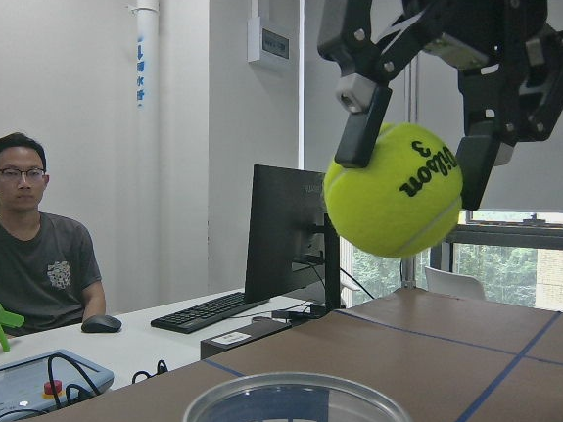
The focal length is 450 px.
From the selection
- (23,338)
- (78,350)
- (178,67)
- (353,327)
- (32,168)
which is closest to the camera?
(353,327)

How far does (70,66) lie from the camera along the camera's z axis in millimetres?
2409

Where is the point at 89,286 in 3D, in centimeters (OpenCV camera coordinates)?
(-70.8, 27.8, 165.7)

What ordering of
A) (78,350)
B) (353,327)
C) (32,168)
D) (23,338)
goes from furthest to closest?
(32,168)
(23,338)
(78,350)
(353,327)

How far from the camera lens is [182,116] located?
2.47 metres

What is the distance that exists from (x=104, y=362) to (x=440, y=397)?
2.350ft

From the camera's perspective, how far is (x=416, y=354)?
2.649ft

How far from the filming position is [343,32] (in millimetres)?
195

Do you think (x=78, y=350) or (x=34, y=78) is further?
(x=34, y=78)

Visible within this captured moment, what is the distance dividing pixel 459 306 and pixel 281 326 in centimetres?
45.0

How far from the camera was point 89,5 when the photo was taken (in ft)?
8.12

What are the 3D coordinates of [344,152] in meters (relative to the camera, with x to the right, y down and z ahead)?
(0.029, -0.027, 0.212)

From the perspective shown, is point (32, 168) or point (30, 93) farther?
point (30, 93)

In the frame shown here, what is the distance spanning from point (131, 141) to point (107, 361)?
1787mm

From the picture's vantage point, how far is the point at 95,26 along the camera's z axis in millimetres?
2502

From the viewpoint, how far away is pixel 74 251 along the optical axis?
1.65 m

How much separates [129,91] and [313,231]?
6.009 feet

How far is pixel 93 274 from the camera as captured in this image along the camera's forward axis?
1.68 m

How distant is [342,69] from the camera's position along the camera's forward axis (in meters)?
0.21

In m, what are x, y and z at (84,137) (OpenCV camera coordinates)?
(-1.081, -0.404, 2.472)

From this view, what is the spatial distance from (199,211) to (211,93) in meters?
0.62

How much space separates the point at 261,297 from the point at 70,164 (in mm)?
1794

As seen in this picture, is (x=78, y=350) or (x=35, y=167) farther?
(x=35, y=167)
